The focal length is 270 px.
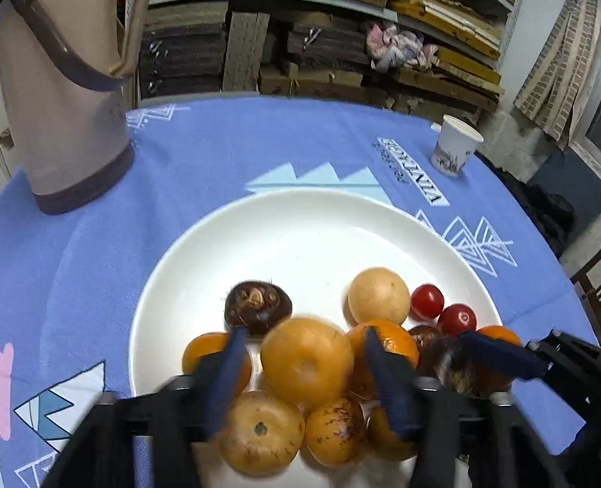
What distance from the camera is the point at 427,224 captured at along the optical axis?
0.281m

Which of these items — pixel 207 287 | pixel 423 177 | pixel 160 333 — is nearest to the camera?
pixel 160 333

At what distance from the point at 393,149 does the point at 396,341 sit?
0.351 metres

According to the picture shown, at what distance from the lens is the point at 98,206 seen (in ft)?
0.752

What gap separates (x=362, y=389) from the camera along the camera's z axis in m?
0.125

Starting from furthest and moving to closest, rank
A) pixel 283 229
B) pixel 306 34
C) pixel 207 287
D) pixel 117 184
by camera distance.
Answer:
pixel 306 34 → pixel 117 184 → pixel 283 229 → pixel 207 287

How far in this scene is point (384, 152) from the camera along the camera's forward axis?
14.83 inches

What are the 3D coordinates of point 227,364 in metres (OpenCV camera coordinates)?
(-0.027, 0.043, 0.088)

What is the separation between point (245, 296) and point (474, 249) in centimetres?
26.5

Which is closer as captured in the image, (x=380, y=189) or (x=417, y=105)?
(x=380, y=189)

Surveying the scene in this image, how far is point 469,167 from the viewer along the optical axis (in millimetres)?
417

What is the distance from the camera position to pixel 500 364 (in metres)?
0.106

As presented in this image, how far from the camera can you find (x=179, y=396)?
0.216ft

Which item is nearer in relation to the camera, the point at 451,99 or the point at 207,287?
the point at 207,287

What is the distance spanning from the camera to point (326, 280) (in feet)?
0.657

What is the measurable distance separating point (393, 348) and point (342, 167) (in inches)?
10.01

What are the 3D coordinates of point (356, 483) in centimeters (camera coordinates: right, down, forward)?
(3.2, 13.7, 10.6)

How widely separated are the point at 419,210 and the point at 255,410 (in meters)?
0.276

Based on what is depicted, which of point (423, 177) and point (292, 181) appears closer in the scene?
point (292, 181)

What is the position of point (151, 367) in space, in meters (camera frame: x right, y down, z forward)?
(-0.081, 0.065, 0.117)

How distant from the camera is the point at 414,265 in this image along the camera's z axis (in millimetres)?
217

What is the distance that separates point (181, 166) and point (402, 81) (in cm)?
114.6

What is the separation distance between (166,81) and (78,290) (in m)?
1.168
